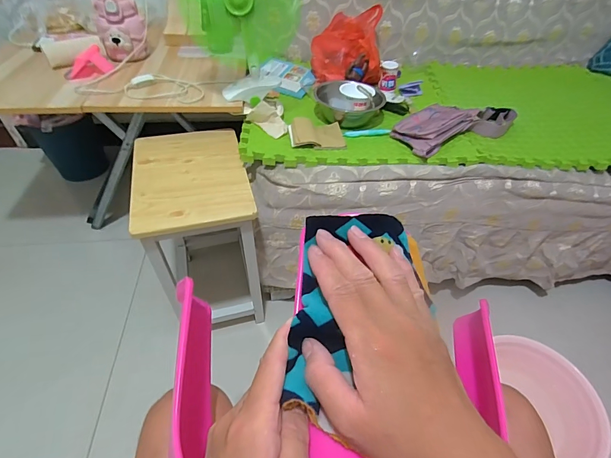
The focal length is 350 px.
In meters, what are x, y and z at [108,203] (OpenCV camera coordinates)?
(-0.658, -0.083, 1.221)

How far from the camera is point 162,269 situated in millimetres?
757

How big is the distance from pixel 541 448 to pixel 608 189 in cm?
78.3

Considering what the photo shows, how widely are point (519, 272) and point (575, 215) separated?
0.809 feet

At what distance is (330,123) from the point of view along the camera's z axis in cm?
94.5

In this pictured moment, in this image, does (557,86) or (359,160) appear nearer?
(359,160)

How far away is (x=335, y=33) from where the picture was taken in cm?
114.7

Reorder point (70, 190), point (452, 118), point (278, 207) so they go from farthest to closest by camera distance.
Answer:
point (70, 190) > point (452, 118) > point (278, 207)

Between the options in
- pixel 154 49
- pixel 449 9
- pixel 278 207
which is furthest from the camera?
pixel 449 9

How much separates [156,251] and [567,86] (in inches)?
58.69

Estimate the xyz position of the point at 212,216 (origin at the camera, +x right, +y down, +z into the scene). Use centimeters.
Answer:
(-17.9, -2.3, 69.7)

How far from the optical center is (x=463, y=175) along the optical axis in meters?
0.82

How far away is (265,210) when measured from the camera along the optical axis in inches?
31.94

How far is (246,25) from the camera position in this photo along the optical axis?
32.31 inches

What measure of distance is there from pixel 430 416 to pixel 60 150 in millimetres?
1612

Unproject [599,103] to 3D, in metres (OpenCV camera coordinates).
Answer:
(1.034, -0.441, 1.199)

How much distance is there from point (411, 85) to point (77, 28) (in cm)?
107.2

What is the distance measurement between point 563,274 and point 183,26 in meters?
1.42

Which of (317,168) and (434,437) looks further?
(317,168)

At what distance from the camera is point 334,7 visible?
1162mm

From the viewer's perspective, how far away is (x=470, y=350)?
0.45 m

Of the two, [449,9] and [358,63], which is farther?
[449,9]

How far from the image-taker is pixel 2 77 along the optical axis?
0.96 metres
